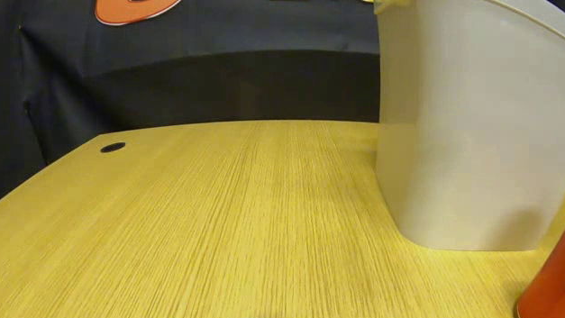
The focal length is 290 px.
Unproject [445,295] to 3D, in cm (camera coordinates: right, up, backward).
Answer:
(11.6, -9.7, -15.4)

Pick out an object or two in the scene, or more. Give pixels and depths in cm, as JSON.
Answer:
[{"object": "wooden tabletop", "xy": [197, 232], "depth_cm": 22.1}, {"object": "white bin", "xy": [477, 106], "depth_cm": 15.9}]

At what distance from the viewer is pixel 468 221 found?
189 millimetres

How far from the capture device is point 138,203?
10.51 inches

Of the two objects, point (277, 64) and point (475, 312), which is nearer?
point (475, 312)

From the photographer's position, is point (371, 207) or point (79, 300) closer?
point (79, 300)

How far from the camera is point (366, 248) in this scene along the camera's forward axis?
20.5 cm

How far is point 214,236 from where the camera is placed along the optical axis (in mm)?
216

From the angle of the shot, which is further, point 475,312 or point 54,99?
point 54,99

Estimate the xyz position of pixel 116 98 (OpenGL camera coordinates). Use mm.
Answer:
(-380, 187, -594)

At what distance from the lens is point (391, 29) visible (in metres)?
0.213

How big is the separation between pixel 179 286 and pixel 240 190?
142mm

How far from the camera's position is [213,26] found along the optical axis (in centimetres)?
55.0

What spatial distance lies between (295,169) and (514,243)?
25.7cm

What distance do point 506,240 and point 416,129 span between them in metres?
0.147

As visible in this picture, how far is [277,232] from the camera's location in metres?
0.223

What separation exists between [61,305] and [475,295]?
0.990 ft

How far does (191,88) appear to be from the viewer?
23.17 inches
